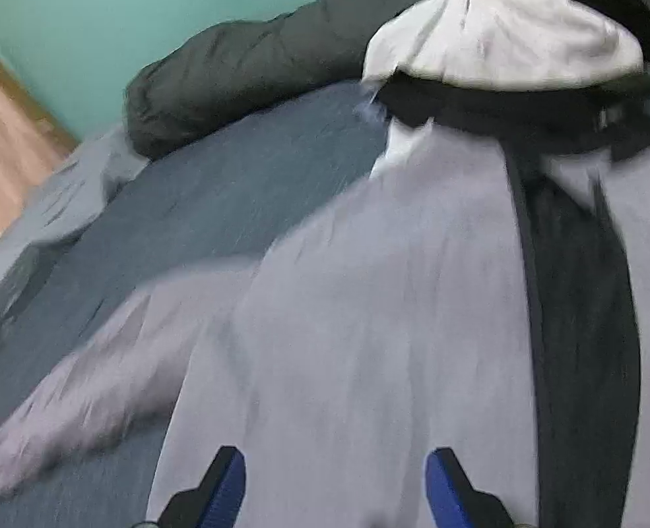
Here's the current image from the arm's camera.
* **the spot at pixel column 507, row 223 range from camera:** 9.7 inches
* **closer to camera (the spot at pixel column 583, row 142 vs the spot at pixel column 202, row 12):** The spot at pixel column 583, row 142
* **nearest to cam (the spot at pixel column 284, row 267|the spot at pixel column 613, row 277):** The spot at pixel column 613, row 277
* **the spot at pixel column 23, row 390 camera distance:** 18.6 inches
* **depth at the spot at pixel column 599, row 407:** 5.9 inches
